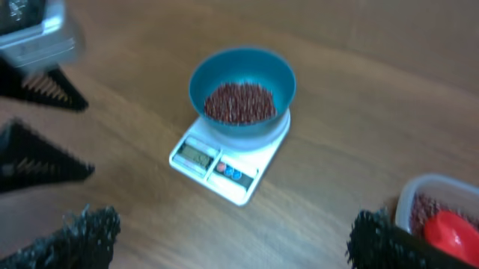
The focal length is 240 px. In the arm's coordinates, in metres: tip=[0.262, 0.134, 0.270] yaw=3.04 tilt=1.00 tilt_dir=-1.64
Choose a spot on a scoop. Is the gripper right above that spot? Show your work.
Scoop: pixel (451, 235)
Where the gripper would land: below the image
Error right in the image ≈ 0.254 m
Error up in the image ≈ 0.037 m
Image right, in the arm's axes = (cos(yaw), sin(yaw)) = (cos(3.04), sin(3.04)) = (-0.995, 0.101)
Image up, in the arm's axes = (-sin(yaw), cos(yaw)) = (-0.101, -0.995)
Move = error right × image right + error up × image up = 0.254 × (-0.995, 0.101) + 0.037 × (-0.101, -0.995) = (-0.256, -0.011) m
Goal = tip + move = (0.262, 0.134) + (-0.256, -0.011) = (0.006, 0.123) m
Length of the move = √((-0.256)² + (-0.011)²) = 0.256 m
Lined up (within 0.02 m)? 0.256 ≥ 0.02, so no
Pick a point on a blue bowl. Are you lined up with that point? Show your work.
Blue bowl: pixel (240, 64)
Where the gripper would land: below the image
Error right in the image ≈ -0.006 m
Error up in the image ≈ 0.324 m
Image right, in the arm's axes = (cos(yaw), sin(yaw)) = (cos(3.04), sin(3.04)) = (-0.995, 0.101)
Image up, in the arm's axes = (-sin(yaw), cos(yaw)) = (-0.101, -0.995)
Move = error right × image right + error up × image up = -0.006 × (-0.995, 0.101) + 0.324 × (-0.101, -0.995) = (-0.027, -0.323) m
Goal = tip + move = (0.262, 0.134) + (-0.027, -0.323) = (0.235, -0.189) m
Length of the move = √((-0.027)² + (-0.323)²) = 0.324 m
Lined up (within 0.02 m)? 0.324 ≥ 0.02, so no
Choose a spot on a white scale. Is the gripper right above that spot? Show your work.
White scale: pixel (223, 161)
Where the gripper would land: below the image
Error right in the image ≈ -0.035 m
Error up in the image ≈ 0.158 m
Image right, in the arm's axes = (cos(yaw), sin(yaw)) = (cos(3.04), sin(3.04)) = (-0.995, 0.101)
Image up, in the arm's axes = (-sin(yaw), cos(yaw)) = (-0.101, -0.995)
Move = error right × image right + error up × image up = -0.035 × (-0.995, 0.101) + 0.158 × (-0.101, -0.995) = (0.019, -0.161) m
Goal = tip + move = (0.262, 0.134) + (0.019, -0.161) = (0.281, -0.027) m
Length of the move = √(0.019² + (-0.161)²) = 0.162 m
Lined up (within 0.02 m)? 0.162 ≥ 0.02, so no
